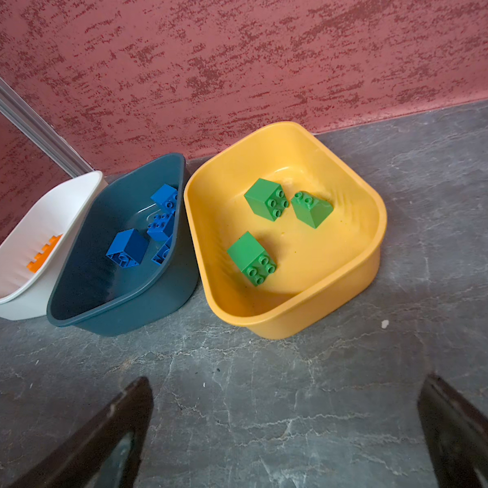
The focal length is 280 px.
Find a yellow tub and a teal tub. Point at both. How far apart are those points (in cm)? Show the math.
Yellow tub: pixel (297, 312), depth ≈ 21.0 cm
Teal tub: pixel (132, 312), depth ≈ 28.6 cm
Gap in the image plane ≈ 16.8 cm
Depth gap = 28.6 − 21.0 = 7.6 cm
Straight-line distance = √(gap in the image plane² + depth gap²) = √(16.8² + 7.6²) = 18.4 cm
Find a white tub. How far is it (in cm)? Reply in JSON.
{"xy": [18, 304], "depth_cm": 36.1}
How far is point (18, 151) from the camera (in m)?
0.575
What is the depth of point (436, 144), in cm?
32.5
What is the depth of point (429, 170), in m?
0.307
